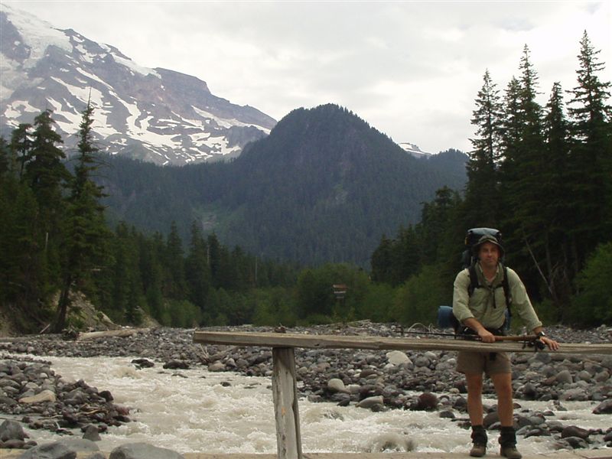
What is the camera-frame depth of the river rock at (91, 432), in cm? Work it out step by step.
Opposite edges: (82, 436), (100, 436)
True size across the view ~ 24.9 cm
Size in pixels = 100 - 82 = 18 px
Focal length ~ 620 px
Distance = focal length * true size / size in pixels = 620 * 24.9 / 18 = 857.7 cm
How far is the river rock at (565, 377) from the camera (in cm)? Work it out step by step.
Opposite edges: (554, 377), (572, 377)
True size across the view ~ 36.7 cm
Size in pixels = 572 - 554 = 18 px
Distance = focal length * true size / size in pixels = 620 * 36.7 / 18 = 1264.1 cm
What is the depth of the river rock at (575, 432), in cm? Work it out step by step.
Opposite edges: (561, 431), (589, 433)
True size across the view ~ 37.3 cm
Size in pixels = sqrt((589 - 561)**2 + (433 - 431)**2) = 28 px
Distance = focal length * true size / size in pixels = 620 * 37.3 / 28 = 825.9 cm
